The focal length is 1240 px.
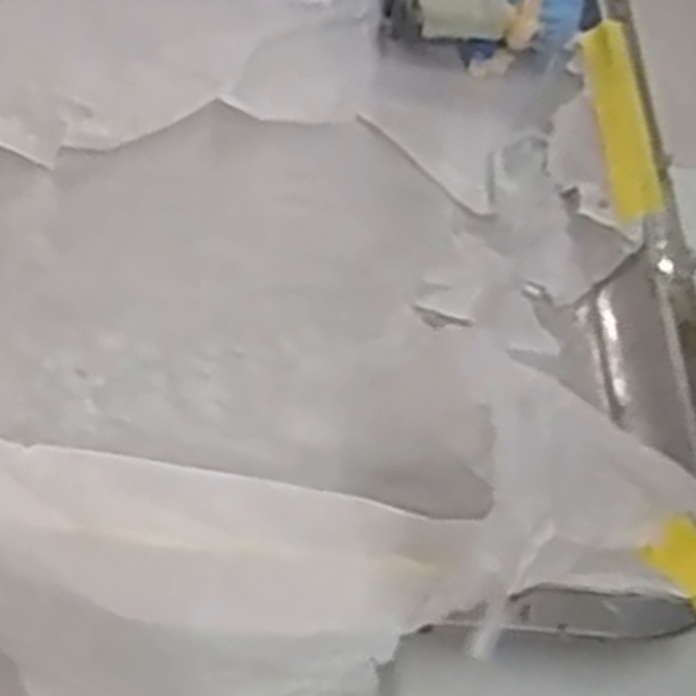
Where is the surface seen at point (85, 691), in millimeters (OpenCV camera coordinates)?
(-56, 73, 255)

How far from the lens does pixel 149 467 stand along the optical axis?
32.6cm

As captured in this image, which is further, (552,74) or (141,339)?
(552,74)

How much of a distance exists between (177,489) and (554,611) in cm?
10.0

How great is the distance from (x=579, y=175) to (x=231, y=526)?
0.183 m

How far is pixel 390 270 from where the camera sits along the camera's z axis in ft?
1.288

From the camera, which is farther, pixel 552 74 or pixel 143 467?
pixel 552 74

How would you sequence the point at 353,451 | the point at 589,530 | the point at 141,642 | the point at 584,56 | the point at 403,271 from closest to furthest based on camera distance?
1. the point at 141,642
2. the point at 589,530
3. the point at 353,451
4. the point at 403,271
5. the point at 584,56

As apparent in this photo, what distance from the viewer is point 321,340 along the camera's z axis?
374 mm

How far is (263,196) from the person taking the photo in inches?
15.92

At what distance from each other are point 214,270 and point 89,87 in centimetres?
8.2

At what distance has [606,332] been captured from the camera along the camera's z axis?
393mm

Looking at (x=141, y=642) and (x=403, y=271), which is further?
(x=403, y=271)

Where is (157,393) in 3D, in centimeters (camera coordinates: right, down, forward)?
(-5.4, 1.3, 35.0)

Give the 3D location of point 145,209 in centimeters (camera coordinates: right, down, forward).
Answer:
(-6.4, -4.3, 39.3)

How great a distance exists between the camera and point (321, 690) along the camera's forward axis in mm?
265

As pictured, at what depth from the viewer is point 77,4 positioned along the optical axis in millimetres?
436

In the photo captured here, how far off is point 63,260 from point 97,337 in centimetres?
3.0

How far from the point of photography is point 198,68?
425 millimetres

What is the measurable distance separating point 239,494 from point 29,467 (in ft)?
0.184

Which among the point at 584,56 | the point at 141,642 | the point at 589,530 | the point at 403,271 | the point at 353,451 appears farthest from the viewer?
the point at 584,56

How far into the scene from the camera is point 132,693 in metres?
0.257

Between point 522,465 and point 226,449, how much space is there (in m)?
0.088
